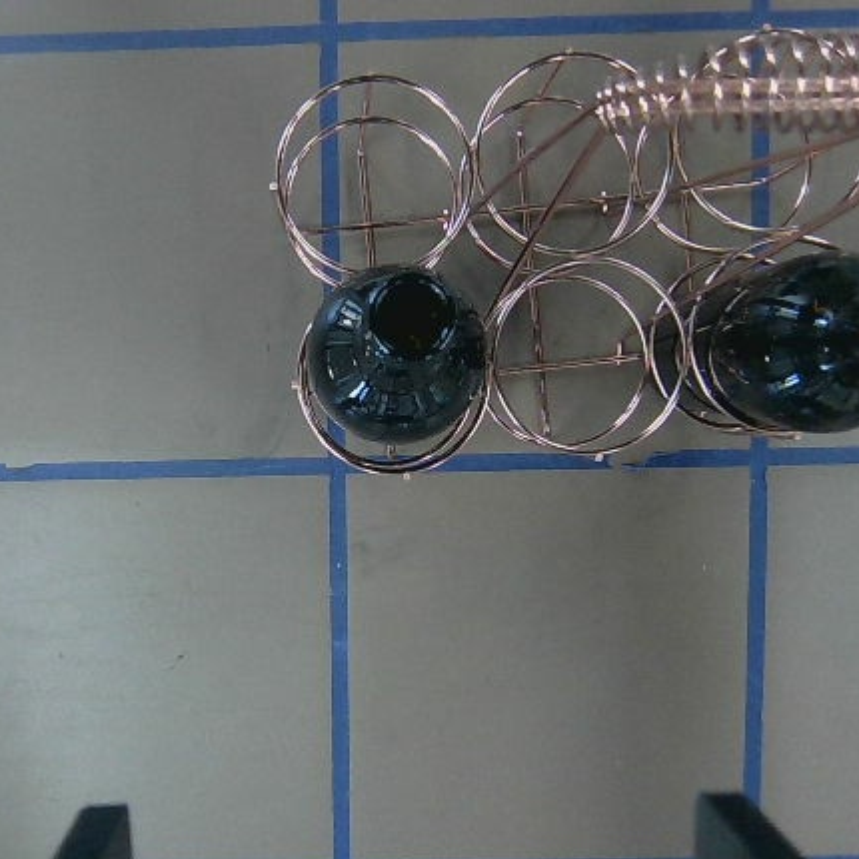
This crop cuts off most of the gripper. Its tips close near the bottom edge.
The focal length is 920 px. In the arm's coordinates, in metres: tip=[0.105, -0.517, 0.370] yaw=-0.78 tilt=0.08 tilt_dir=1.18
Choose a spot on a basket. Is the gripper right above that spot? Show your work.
Basket: pixel (734, 88)
Spot straight below the gripper: (382, 568)
Error right in the picture ≈ 0.073 m
Error up in the picture ≈ 0.140 m
Picture right, in the arm's axes = (cos(yaw), sin(yaw)) = (cos(-0.78), sin(-0.78)) = (0.711, -0.703)
Picture up, in the arm's axes = (-sin(yaw), cos(yaw)) = (0.703, 0.711)
Move = error right × picture right + error up × picture up = 0.073 × (0.711, -0.703) + 0.140 × (0.703, 0.711) = (0.150, 0.048) m
Target = tip + move = (0.105, -0.517) + (0.150, 0.048) = (0.255, -0.469) m
Distance to move = √(0.150² + 0.048²) = 0.157 m
Lined up (within 0.02 m)? 0.157 ≥ 0.02, so no
